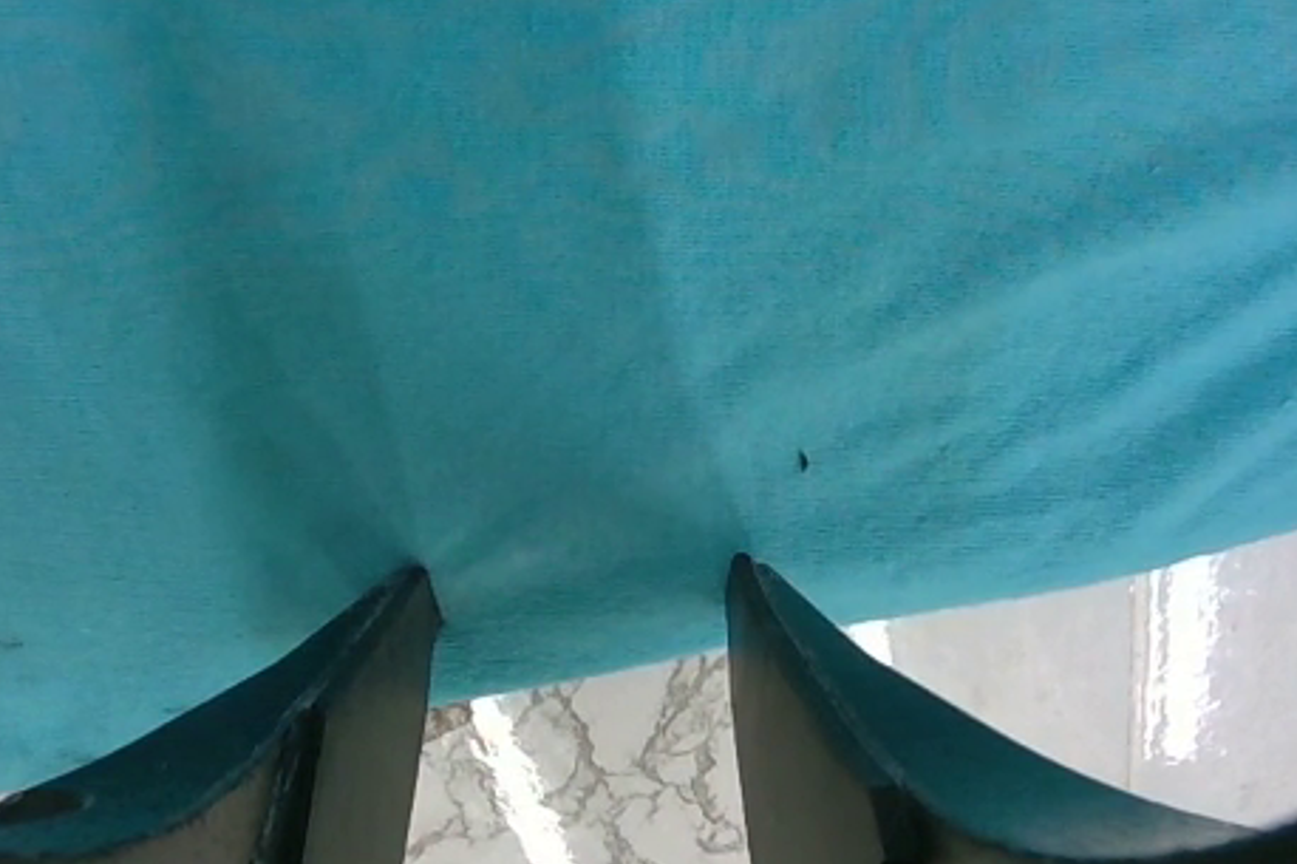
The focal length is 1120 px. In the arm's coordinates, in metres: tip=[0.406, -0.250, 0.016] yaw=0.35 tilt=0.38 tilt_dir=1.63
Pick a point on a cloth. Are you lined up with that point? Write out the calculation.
Cloth: pixel (916, 188)
Spot straight below the gripper: (568, 583)
Offset right in the picture ≈ 0.041 m
Offset up in the picture ≈ 0.053 m
Picture right, in the arm's axes = (cos(yaw), sin(yaw)) = (cos(0.35), sin(0.35)) = (0.939, 0.343)
Picture up, in the arm's axes = (-sin(yaw), cos(yaw)) = (-0.343, 0.939)
Move = offset right × picture right + offset up × picture up = 0.041 × (0.939, 0.343) + 0.053 × (-0.343, 0.939) = (0.020, 0.064) m
Target = tip + move = (0.406, -0.250) + (0.020, 0.064) = (0.426, -0.186) m
Length of the move = √(0.020² + 0.064²) = 0.067 m
Lined up (within 0.02 m)? 0.067 ≥ 0.02, so no
